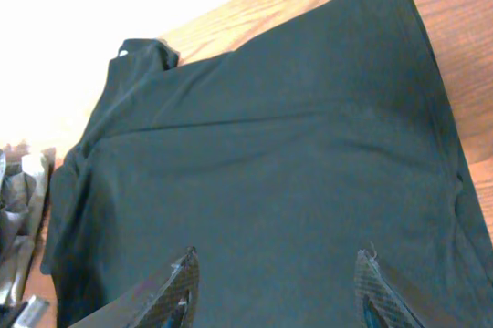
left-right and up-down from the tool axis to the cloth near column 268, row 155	13 mm to the left / 72 mm down.
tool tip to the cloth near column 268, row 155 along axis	263 mm.
